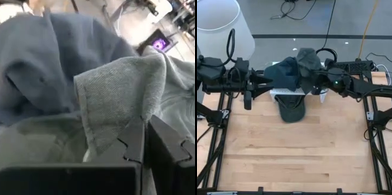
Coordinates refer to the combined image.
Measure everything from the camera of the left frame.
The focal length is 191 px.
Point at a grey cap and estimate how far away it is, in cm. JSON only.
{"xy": [183, 100], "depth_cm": 15.7}
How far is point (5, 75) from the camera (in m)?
0.139
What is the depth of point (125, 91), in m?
0.123
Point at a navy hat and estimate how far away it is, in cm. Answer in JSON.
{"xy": [36, 59], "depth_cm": 14.3}
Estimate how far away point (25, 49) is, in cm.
14.3
